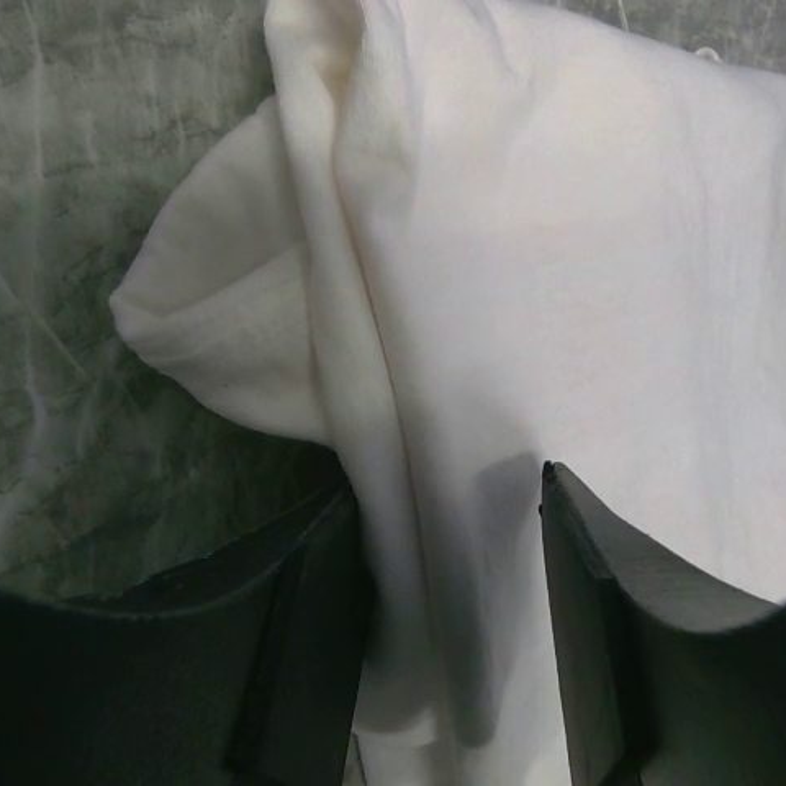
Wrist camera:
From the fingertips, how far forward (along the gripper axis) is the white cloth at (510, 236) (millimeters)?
41 millimeters or so.
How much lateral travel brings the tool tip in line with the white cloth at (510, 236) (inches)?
Approximately 0.4 inches to the right.
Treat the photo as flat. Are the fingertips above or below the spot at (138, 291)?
In the photo, the fingertips are below the spot at (138, 291).
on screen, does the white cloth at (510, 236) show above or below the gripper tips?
In the shot, the white cloth at (510, 236) is above the gripper tips.
